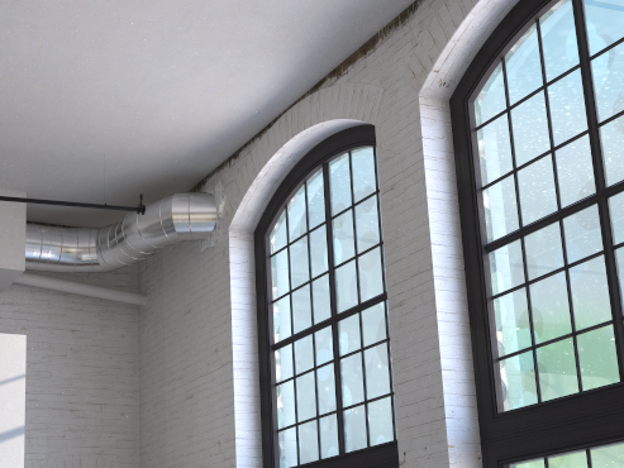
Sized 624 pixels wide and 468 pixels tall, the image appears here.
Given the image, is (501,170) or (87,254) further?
(87,254)

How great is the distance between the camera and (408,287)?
7605 mm

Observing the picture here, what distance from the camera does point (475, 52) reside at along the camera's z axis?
7.67 meters

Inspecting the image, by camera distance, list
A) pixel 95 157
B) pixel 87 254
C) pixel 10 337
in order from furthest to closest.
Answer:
pixel 87 254, pixel 95 157, pixel 10 337

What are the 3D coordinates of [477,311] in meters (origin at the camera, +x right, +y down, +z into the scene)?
(1.07, 0.51, 7.34)

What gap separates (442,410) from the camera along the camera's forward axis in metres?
7.10

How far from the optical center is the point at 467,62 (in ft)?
25.3

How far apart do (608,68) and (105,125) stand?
180 inches

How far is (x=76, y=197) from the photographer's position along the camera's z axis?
36.7ft

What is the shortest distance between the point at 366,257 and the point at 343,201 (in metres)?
0.62

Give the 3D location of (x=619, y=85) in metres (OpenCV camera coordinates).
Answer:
(1.75, -0.84, 6.56)

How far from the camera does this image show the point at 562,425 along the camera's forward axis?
6516 mm

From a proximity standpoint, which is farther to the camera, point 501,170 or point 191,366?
point 191,366

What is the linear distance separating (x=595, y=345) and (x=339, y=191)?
3228 millimetres

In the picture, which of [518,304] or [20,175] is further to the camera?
[20,175]

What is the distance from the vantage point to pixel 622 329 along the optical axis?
20.6 ft

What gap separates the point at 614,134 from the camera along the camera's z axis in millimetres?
6542

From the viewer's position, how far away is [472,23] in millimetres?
7449

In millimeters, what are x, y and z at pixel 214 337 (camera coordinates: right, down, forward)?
(-897, 949, 10253)

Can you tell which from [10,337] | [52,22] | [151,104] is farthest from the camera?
[151,104]

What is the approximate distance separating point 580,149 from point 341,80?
2.49 m

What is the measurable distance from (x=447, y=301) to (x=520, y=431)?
1.00 meters

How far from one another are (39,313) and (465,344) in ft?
18.6
